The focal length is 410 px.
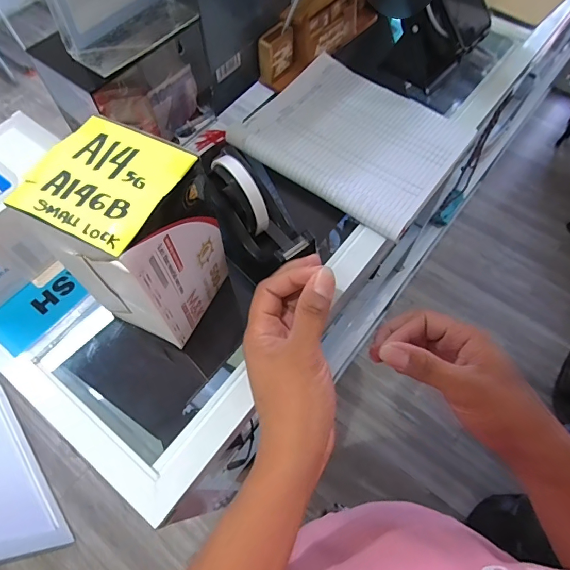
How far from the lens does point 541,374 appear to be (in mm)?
1480

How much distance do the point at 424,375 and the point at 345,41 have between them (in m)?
0.516

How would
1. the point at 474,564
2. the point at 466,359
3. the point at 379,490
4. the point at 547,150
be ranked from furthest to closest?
1. the point at 547,150
2. the point at 379,490
3. the point at 466,359
4. the point at 474,564

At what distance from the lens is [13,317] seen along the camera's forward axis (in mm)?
420

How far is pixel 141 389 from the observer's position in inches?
22.42

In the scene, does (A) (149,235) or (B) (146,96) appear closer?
(A) (149,235)

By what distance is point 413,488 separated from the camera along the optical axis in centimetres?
126.6

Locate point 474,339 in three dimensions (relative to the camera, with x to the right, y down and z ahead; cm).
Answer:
(14.7, 4.3, 31.6)

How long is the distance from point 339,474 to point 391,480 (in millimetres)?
176

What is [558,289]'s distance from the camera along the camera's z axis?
5.318 ft

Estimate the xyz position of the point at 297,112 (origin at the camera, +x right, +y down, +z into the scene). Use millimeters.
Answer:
(16, -229, 538)

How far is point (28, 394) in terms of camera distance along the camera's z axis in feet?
1.263

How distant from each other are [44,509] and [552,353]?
69.14 inches

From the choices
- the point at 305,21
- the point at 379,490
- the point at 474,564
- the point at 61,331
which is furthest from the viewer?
the point at 379,490

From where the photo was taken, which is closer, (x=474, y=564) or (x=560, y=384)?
(x=474, y=564)

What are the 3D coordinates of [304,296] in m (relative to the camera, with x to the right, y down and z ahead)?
(0.014, 0.008, 0.290)

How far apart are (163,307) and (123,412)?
11.67 inches

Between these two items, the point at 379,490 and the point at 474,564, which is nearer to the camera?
the point at 474,564

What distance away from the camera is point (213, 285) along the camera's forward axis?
0.407 meters

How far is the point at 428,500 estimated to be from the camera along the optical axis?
1252mm

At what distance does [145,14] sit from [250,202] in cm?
23.7

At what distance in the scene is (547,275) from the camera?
165.9cm

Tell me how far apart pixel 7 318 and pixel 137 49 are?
0.987 feet
